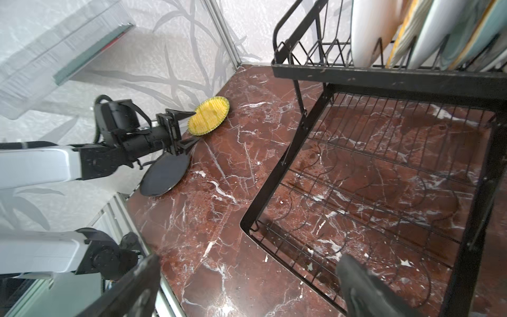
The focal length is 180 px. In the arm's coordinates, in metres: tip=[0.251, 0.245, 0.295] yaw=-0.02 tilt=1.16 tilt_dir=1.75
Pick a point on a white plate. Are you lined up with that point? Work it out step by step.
White plate: at (446, 10)
Going straight down, the gripper lands at: (314, 290)
Offset right in the image ≈ 0.148 m
Offset up in the image ≈ 0.132 m
Image right, in the arm's axes = (cos(yaw), sin(yaw)) = (cos(-0.02), sin(-0.02)) = (1.000, -0.020)
Image up, in the arm's axes = (-sin(yaw), cos(yaw)) = (0.020, 1.000)
Move = offset right × image right + offset up × image up = 0.148 × (1.000, -0.020) + 0.132 × (0.020, 1.000) = (0.151, 0.129) m
Target = tip + move = (0.251, 0.245) + (0.151, 0.129) = (0.402, 0.374) m
Length of the move = √(0.151² + 0.129²) = 0.199 m
Lined up (within 0.02 m)? 0.199 ≥ 0.02, so no
